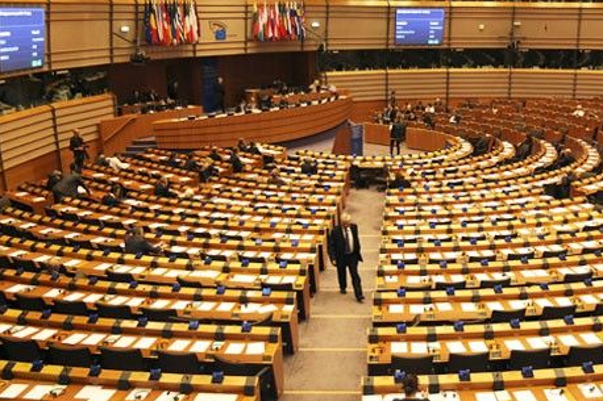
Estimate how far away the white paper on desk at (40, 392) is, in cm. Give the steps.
Opposite edges: (24, 398), (56, 384)
True size ≈ 39.2 cm
Size in pixels = √((56 − 24)² + (398 − 384)²) = 35 px
Focal length ≈ 700 px
Distance from the camera = focal length × true size / size in pixels = 700 × 39.2 / 35 = 784.0 cm
